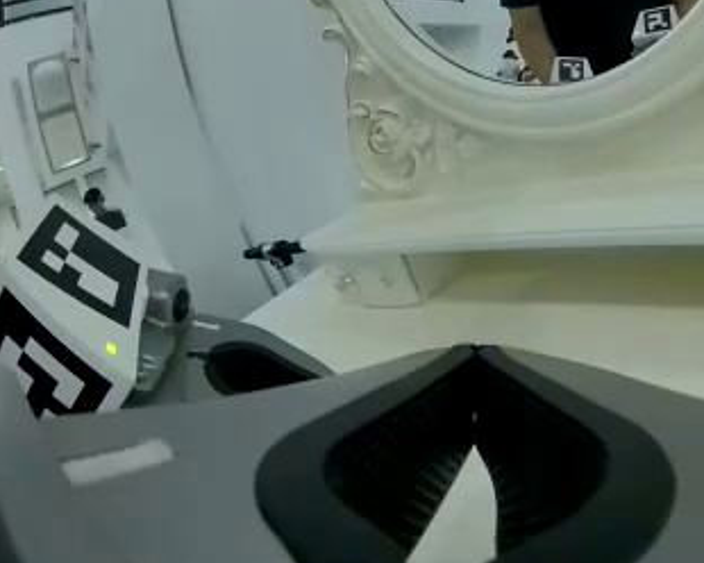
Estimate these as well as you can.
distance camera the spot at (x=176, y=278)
7.5 inches
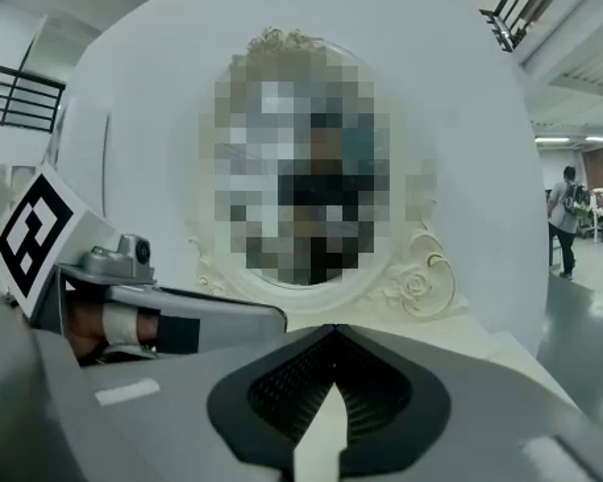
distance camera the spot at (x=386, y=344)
3.0 inches
